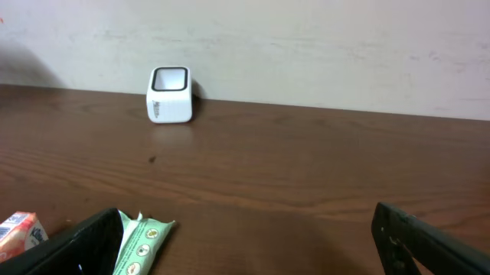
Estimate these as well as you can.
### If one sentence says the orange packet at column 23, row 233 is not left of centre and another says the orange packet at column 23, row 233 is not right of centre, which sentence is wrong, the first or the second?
the first

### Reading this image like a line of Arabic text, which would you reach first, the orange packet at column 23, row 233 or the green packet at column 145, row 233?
the green packet

